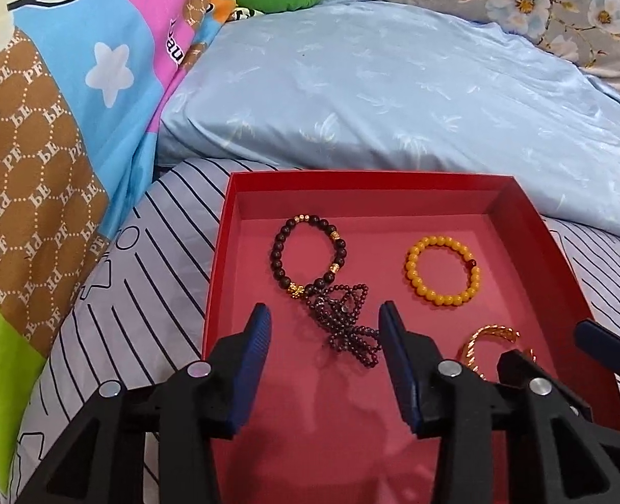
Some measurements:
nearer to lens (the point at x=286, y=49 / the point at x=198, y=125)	point at x=198, y=125
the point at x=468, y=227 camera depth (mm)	253
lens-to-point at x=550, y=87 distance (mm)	471
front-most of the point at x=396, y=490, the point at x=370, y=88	point at x=396, y=490
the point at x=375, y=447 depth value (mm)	153
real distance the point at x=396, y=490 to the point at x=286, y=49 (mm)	531
